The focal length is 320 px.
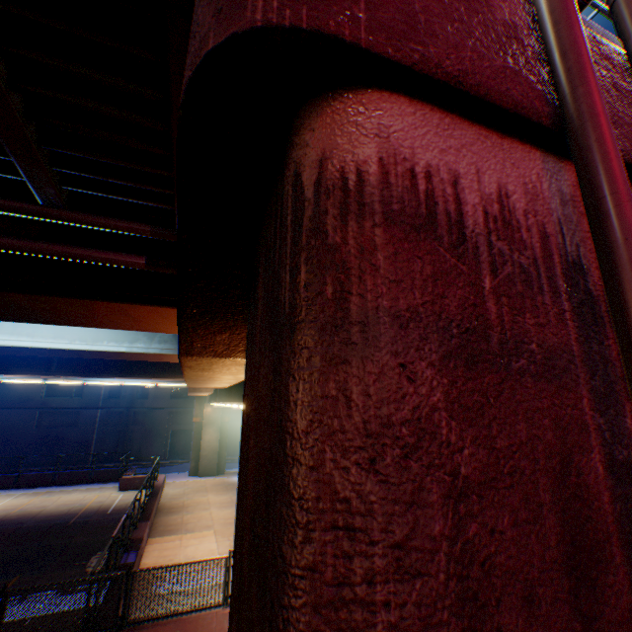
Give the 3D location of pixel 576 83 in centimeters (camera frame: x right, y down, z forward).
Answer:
(147, -131, 179)

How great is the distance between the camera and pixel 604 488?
4.60 feet

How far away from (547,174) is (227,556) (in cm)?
1086

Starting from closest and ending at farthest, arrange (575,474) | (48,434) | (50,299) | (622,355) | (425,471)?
(425,471) → (575,474) → (622,355) → (50,299) → (48,434)

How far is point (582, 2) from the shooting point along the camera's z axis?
2.90m

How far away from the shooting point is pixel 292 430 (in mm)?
1184

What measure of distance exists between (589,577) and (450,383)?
37.2 inches

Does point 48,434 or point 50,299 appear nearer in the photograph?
point 50,299

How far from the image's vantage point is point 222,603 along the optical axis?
8.43 m

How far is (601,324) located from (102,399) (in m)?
43.5

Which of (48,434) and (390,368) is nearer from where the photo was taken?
(390,368)

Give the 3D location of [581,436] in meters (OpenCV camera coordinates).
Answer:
(1.20, 0.55, 1.43)

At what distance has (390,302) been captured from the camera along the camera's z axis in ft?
4.13

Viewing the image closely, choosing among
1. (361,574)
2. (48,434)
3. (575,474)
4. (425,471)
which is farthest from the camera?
(48,434)

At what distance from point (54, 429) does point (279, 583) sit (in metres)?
43.8

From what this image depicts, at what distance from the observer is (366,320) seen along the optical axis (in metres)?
1.23

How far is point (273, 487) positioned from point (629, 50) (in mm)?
4003

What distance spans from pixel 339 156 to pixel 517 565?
1.77 meters

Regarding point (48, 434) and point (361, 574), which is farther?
point (48, 434)

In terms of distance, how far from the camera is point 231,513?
18.3m

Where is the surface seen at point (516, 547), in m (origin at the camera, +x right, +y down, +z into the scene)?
(0.74, 0.85, 1.17)

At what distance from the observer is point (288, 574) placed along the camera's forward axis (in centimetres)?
106

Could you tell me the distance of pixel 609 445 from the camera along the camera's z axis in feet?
4.86
